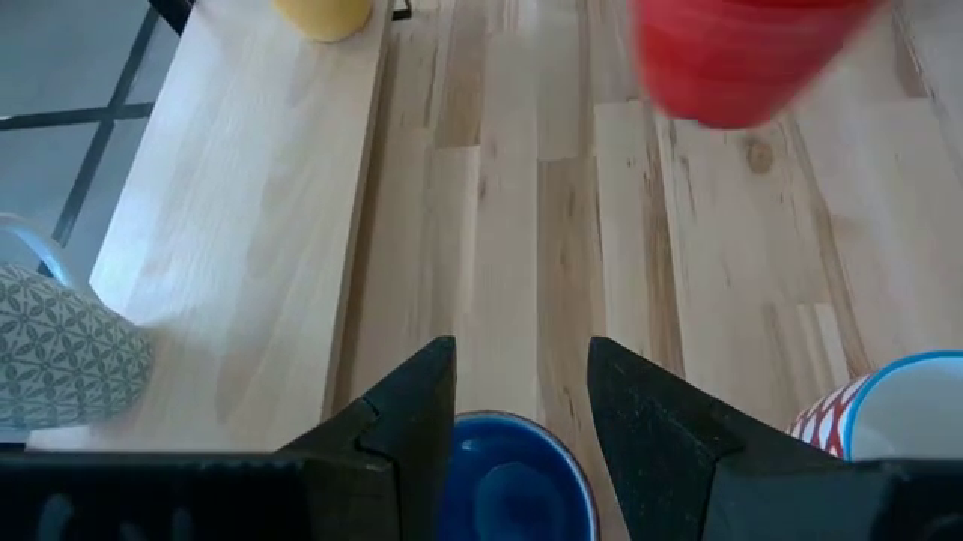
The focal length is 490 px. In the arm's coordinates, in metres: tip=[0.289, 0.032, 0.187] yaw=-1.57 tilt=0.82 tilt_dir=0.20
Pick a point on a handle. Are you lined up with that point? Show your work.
Handle: pixel (41, 245)
Spot straight below the gripper: (575, 451)
Gap right in the image ≈ -0.290 m
Gap up in the image ≈ 0.108 m
Image right, in the arm's axes = (cos(yaw), sin(yaw)) = (cos(-1.57), sin(-1.57)) = (0.001, -1.000)
Image up, in the arm's axes = (-sin(yaw), cos(yaw)) = (1.000, 0.001)
Move = gap right · image right + gap up · image up = -0.290 · (0.001, -1.000) + 0.108 · (1.000, 0.001) = (0.108, 0.290) m
Target = tip + move = (0.289, 0.032) + (0.108, 0.290) = (0.397, 0.322) m
Distance to move = √(0.108² + 0.290²) = 0.309 m
Lined up (within 0.02 m)? 0.309 ≥ 0.02, so no
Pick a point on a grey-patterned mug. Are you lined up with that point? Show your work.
Grey-patterned mug: pixel (75, 352)
Spot straight below the gripper: (575, 451)
Gap right in the image ≈ -0.247 m
Gap up in the image ≈ 0.043 m
Image right, in the arm's axes = (cos(yaw), sin(yaw)) = (cos(-1.57), sin(-1.57)) = (0.001, -1.000)
Image up, in the arm's axes = (-sin(yaw), cos(yaw)) = (1.000, 0.001)
Move = gap right · image right + gap up · image up = -0.247 · (0.001, -1.000) + 0.043 · (1.000, 0.001) = (0.043, 0.247) m
Target = tip + move = (0.289, 0.032) + (0.043, 0.247) = (0.332, 0.279) m
Distance to move = √(0.043² + 0.247²) = 0.251 m
Lined up (within 0.02 m)? 0.251 ≥ 0.02, so no
